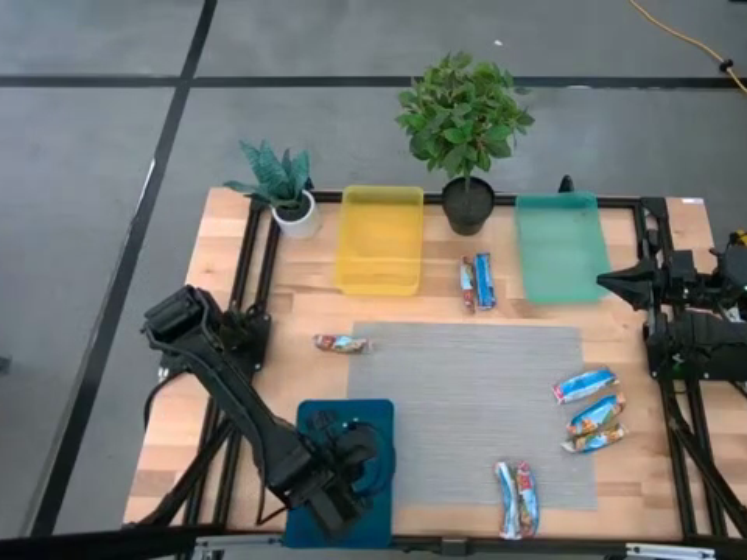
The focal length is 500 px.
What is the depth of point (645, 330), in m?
0.774
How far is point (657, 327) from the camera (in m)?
0.717
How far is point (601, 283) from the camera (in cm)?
78.1
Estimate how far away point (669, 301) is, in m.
0.762
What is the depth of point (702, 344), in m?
0.900
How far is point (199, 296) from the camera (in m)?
0.679
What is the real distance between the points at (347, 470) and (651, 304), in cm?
52.9
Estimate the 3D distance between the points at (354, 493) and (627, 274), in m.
0.547
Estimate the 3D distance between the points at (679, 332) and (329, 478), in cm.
67.3
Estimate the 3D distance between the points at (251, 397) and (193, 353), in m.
0.089
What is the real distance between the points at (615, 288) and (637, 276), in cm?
4.1
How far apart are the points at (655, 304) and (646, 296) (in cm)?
2.4
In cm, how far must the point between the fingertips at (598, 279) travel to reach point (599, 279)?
0.6
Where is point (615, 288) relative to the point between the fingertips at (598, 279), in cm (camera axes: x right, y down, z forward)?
2.4, 1.5, -0.8
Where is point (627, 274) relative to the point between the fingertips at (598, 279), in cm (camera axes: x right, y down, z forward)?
4.3, -0.7, -1.1
